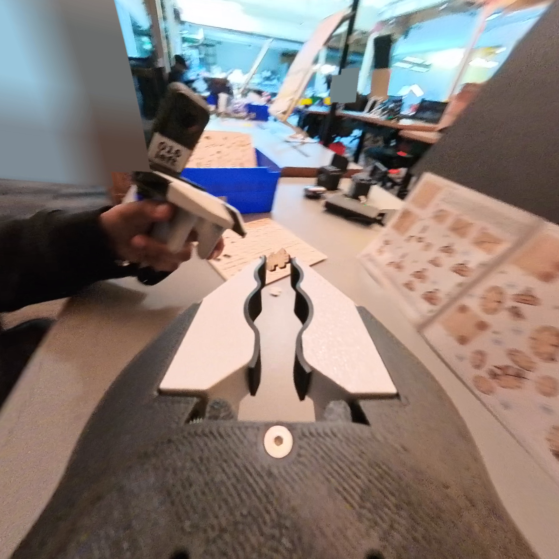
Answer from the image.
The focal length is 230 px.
the point at [122, 533] vs the point at [312, 315], which is further away
A) the point at [122, 533]
B) the point at [312, 315]

B

From where this photo was taken, how far away is the point at [369, 274]?
A) 41 centimeters
B) 84 centimeters
C) 20 centimeters

A

Let me know the depth of the single silver screw at [278, 440].
A) 5 centimeters
B) 17 centimeters
C) 3 centimeters
D) 9 centimeters

A

How far is the point at [140, 378] located from the single silver screw at [278, 440]?
A) 2 centimeters
B) 4 centimeters
C) 8 centimeters

B

How much distance separates the camera from the point at [157, 350]?
A) 30 centimeters
B) 12 centimeters
C) 19 centimeters
D) 7 centimeters

D

Can you tell how far the point at [105, 201] is from the camera?
A) 54 centimeters
B) 27 centimeters
C) 105 centimeters
D) 205 centimeters

C

Which one's nearer, the point at [140, 378] or the point at [49, 419]?
A) the point at [140, 378]
B) the point at [49, 419]

A

